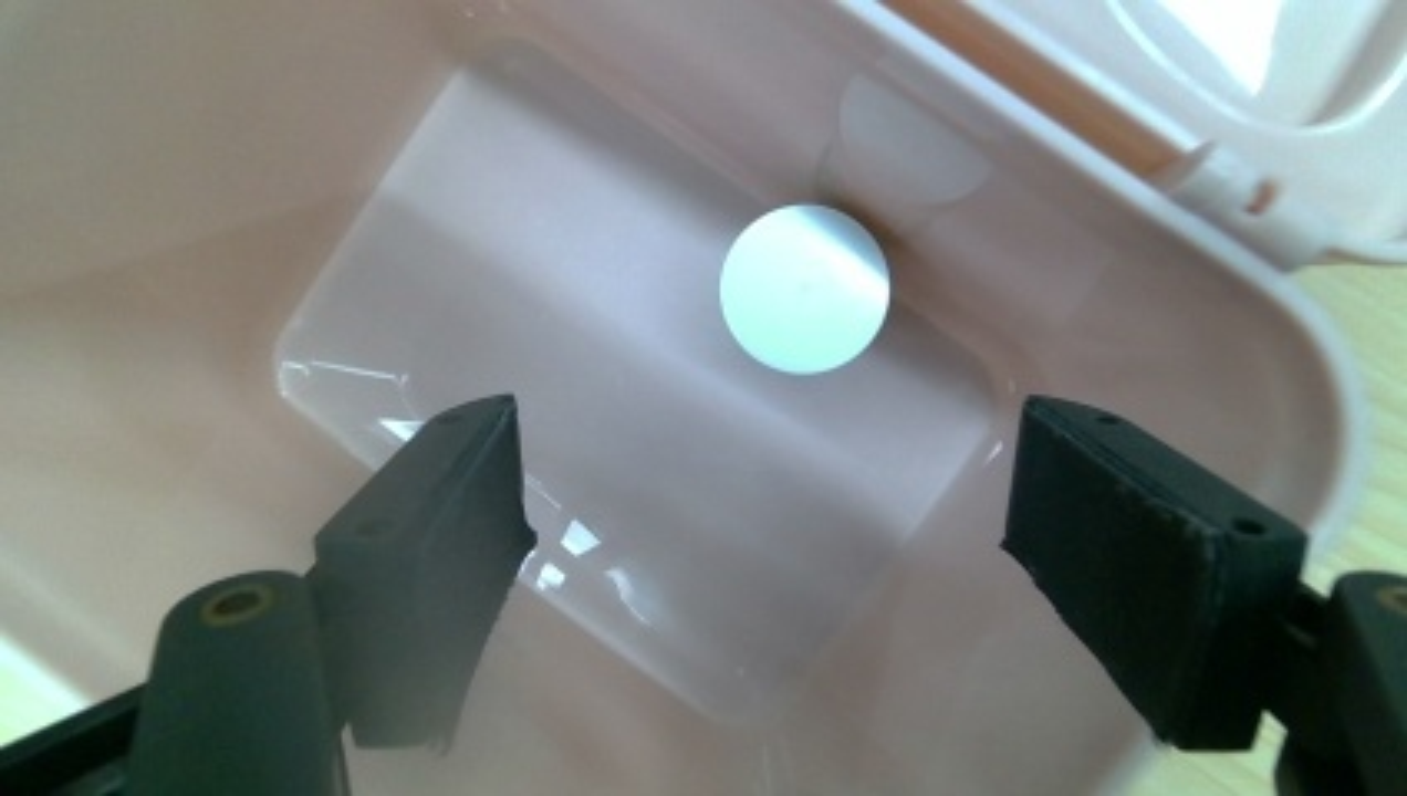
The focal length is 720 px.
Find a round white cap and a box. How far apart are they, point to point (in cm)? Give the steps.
Round white cap: pixel (804, 286), depth ≈ 17.0 cm
Box: pixel (200, 164), depth ≈ 17.6 cm
Gap across the image ≈ 15.1 cm
Depth gap = 17.6 − 17.0 = 0.6 cm
Distance = √(gap across the image² + depth gap²) = √(15.1² + 0.6²) = 15.1 cm
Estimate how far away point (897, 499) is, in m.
0.225
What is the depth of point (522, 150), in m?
0.228
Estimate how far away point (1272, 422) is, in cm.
10.8
